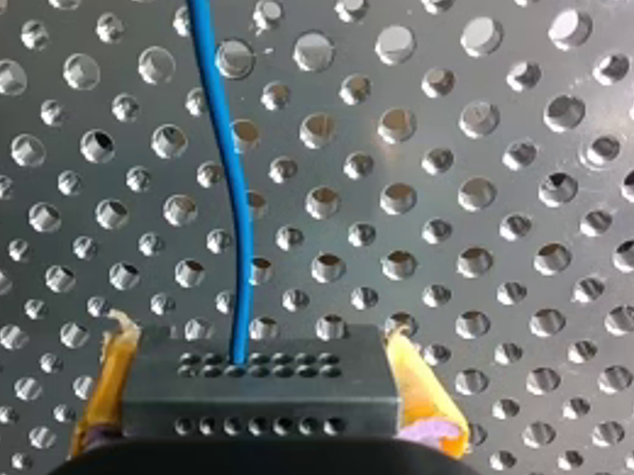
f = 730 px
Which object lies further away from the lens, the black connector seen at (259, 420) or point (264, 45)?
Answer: My answer is point (264, 45).
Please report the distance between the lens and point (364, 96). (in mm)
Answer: Depth: 191 millimetres.
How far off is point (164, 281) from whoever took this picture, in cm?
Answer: Its depth is about 21.3 centimetres.
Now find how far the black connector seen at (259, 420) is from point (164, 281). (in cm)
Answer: About 10.5 centimetres.
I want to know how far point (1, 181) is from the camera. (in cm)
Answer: Roughly 20.3 centimetres from the viewpoint.
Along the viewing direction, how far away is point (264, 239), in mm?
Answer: 206 millimetres or so.
